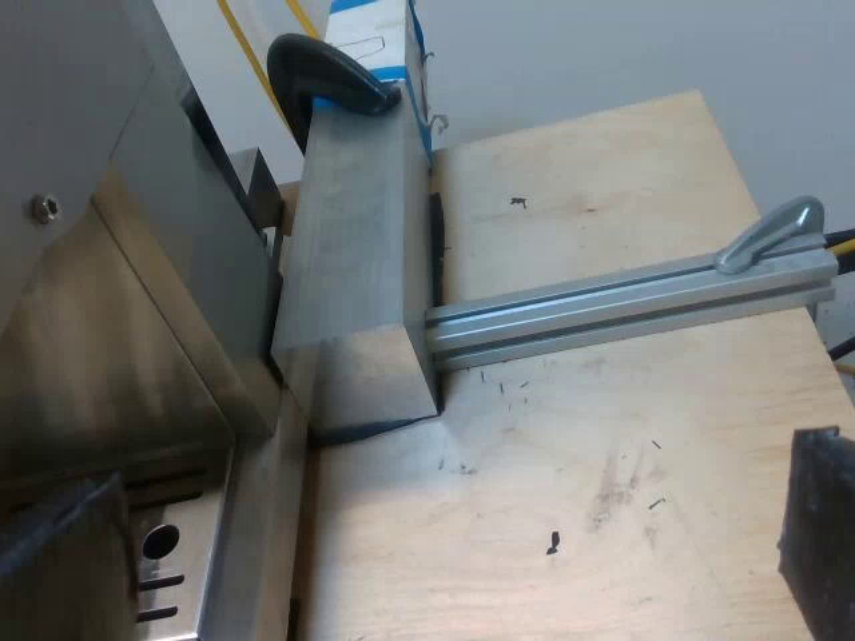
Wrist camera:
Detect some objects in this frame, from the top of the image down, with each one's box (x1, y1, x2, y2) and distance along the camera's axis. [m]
1. rectangular metal block: [273, 11, 437, 441], 0.445 m
2. black clamp: [267, 33, 401, 154], 0.623 m
3. aluminum extrusion bar: [428, 234, 838, 370], 0.474 m

